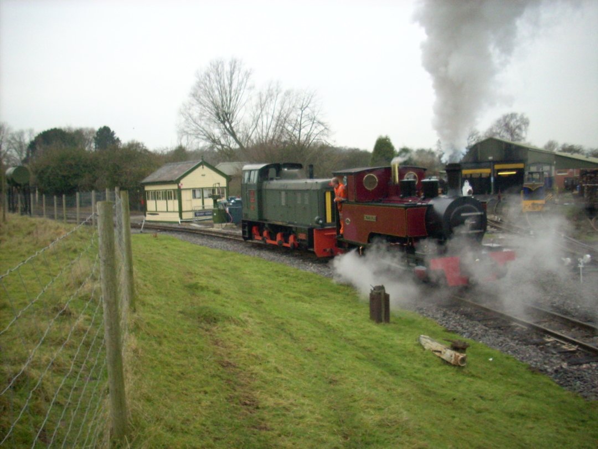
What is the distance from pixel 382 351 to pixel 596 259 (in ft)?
33.3

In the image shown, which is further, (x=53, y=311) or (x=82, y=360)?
(x=53, y=311)

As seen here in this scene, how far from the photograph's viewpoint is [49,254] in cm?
919

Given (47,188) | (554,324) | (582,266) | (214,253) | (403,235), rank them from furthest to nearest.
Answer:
(47,188) → (214,253) → (582,266) → (403,235) → (554,324)

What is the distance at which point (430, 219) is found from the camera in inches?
416

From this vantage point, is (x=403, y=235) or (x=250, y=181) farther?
(x=250, y=181)

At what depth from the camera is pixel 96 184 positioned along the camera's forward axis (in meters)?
35.8

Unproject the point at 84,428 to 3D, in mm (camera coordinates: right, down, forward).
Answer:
(-1465, 1393, 3334)

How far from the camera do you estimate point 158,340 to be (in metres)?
5.32

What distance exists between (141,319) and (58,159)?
3490 cm

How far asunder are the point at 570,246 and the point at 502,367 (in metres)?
11.3

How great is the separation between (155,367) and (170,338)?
2.74 feet

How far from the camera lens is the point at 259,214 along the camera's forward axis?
742 inches

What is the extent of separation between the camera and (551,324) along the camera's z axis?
8828 mm

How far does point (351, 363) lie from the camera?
251 inches

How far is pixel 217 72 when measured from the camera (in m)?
48.6

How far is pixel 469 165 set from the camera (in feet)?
109

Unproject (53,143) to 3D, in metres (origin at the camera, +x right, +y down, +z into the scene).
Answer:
(-23.89, -7.89, 47.50)

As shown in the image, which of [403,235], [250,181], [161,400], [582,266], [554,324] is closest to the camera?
[161,400]

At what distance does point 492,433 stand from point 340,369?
1825mm

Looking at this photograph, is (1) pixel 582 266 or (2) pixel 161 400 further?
(1) pixel 582 266

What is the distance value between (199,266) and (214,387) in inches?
313

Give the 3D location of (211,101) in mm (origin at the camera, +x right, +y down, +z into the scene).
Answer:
(-8508, -11944, 47344)
